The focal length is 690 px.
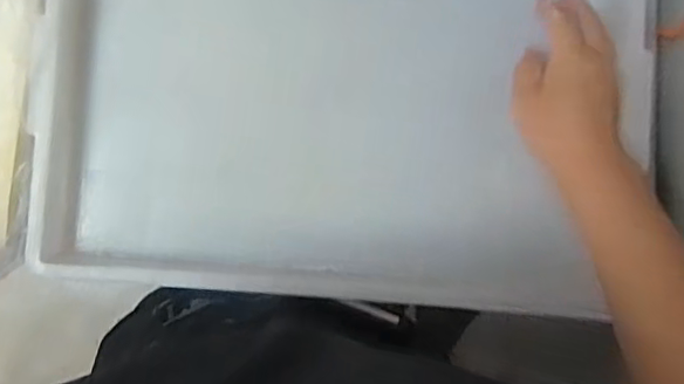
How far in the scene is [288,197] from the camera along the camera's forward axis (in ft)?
1.76

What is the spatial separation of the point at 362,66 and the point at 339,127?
5.1cm

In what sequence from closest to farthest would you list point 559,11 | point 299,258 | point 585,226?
point 585,226 < point 559,11 < point 299,258

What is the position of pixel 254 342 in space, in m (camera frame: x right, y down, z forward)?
(-0.042, 0.069, 0.322)

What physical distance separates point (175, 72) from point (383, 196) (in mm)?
190

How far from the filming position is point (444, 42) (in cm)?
53.4

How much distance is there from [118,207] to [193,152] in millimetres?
73

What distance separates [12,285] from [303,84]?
3.157 feet

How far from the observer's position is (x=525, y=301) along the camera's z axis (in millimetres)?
512

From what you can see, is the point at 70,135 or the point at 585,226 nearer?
the point at 585,226

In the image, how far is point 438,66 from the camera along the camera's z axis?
0.54m

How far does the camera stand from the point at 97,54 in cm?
50.9

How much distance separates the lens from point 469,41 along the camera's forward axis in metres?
0.53

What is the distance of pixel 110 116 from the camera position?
1.698 ft

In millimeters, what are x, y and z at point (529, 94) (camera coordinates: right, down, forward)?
(119, -64, 462)

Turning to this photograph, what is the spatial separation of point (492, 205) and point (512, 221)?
1.8 centimetres

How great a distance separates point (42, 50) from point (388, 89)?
262 mm

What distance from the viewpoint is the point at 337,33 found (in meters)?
0.53

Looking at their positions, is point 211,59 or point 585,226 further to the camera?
point 211,59

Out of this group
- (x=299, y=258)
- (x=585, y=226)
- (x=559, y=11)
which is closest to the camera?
(x=585, y=226)

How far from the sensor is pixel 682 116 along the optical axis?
553 millimetres

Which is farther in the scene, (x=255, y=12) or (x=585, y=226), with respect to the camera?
(x=255, y=12)

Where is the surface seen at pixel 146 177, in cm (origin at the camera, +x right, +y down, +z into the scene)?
(-15.5, -1.1, 52.6)
